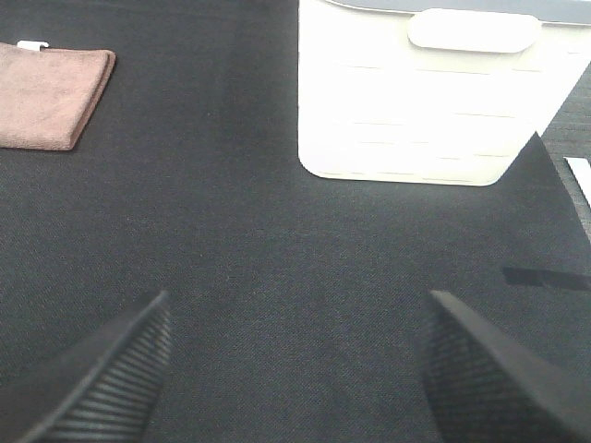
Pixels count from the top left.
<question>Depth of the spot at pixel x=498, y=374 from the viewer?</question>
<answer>8.5 cm</answer>
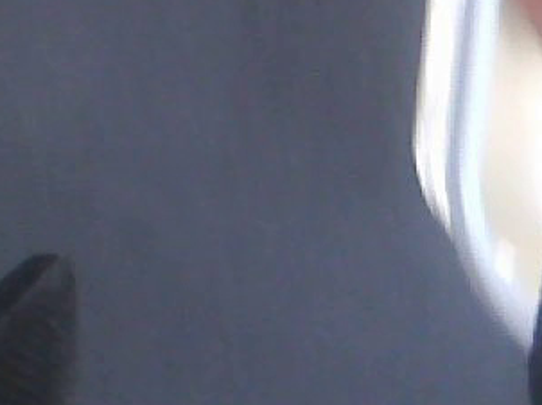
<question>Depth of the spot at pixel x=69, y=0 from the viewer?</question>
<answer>41.9 cm</answer>
